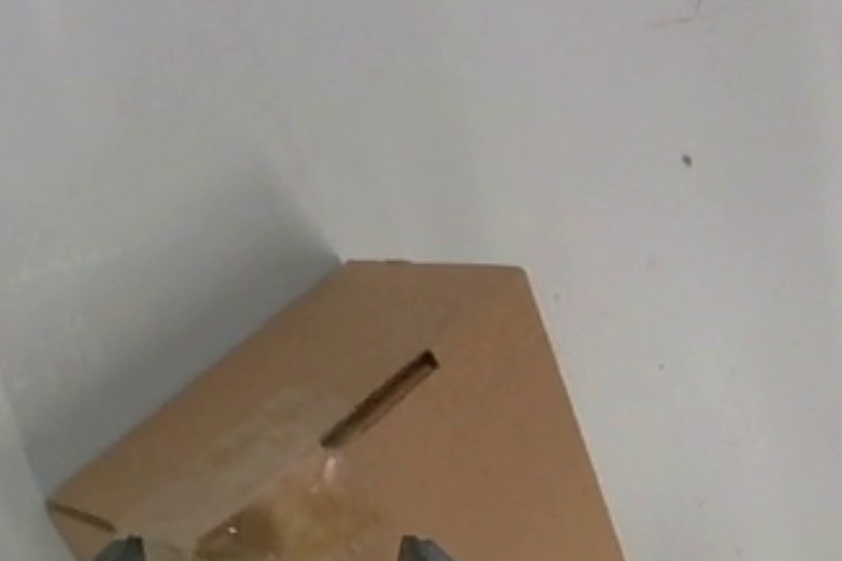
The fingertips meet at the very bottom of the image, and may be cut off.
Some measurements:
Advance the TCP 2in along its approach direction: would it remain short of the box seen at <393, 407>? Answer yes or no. No
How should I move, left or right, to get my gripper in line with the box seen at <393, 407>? right
